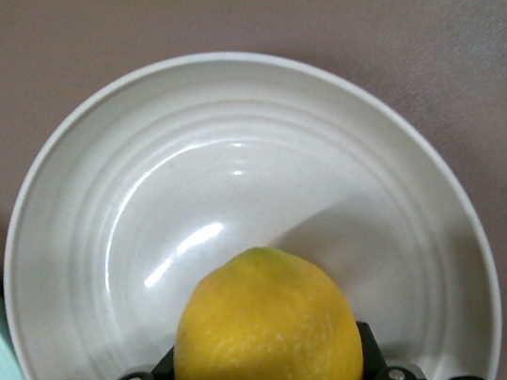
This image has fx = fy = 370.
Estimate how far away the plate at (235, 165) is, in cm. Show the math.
Real size ≈ 17.7 cm
Opposite edges: (9, 226), (476, 216)
Size in pixels = √((476 − 9)² + (226 − 216)²) = 467 px
Distance from the camera = focal length × real size ÷ size in pixels = 370 × 17.7 ÷ 467 = 14.0 cm
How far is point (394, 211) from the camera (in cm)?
13.5
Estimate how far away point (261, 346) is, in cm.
9.9
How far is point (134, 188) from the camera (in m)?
0.16
